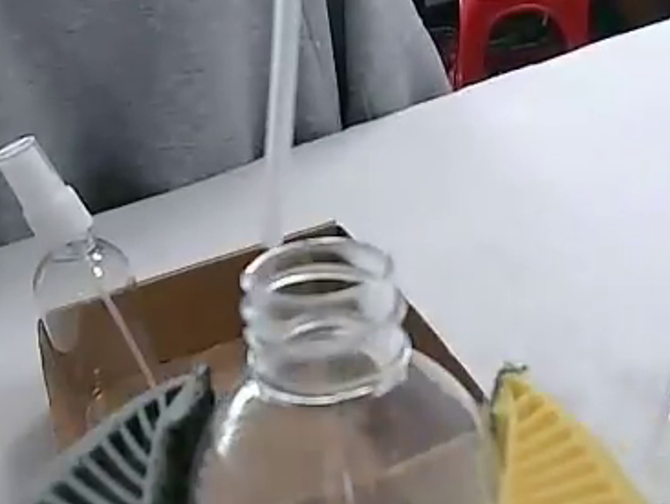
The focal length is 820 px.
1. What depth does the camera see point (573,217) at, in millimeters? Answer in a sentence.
In this image, the depth of point (573,217) is roughly 486 mm.
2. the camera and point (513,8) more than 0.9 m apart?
Yes
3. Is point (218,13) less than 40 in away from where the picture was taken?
Yes
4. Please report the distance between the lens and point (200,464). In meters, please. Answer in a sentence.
The z-distance from the camera to point (200,464) is 0.111 m.
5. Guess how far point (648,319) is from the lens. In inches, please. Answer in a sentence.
From the lens, point (648,319) is about 16.2 in away.
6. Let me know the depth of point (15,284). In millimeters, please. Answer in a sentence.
Along the camera's viewing axis, point (15,284) is 491 mm out.
